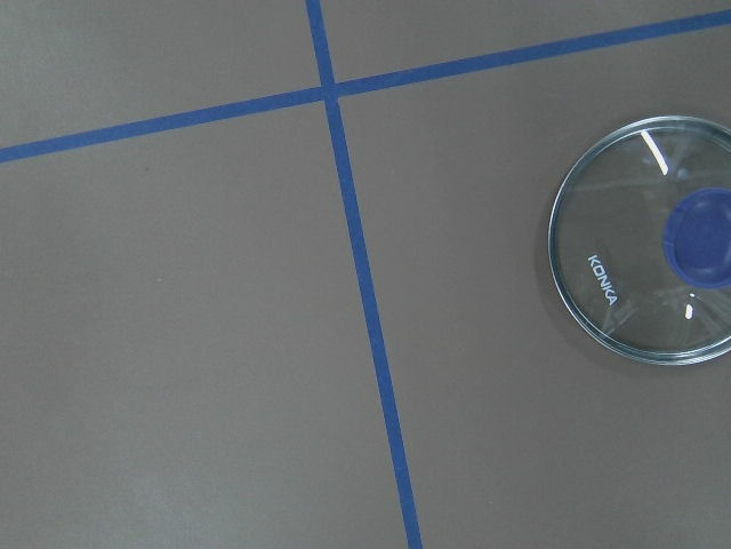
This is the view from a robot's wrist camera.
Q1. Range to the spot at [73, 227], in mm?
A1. Roughly 384 mm from the viewpoint.

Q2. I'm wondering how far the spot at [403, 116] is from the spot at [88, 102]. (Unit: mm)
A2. Roughly 227 mm.

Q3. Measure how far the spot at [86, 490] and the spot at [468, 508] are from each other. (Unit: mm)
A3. Just about 283 mm.

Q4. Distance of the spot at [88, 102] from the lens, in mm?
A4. I'd estimate 381 mm.

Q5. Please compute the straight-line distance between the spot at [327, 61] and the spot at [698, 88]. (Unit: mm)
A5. Roughly 266 mm in a straight line.

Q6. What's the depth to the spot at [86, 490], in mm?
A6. 391 mm from the camera.

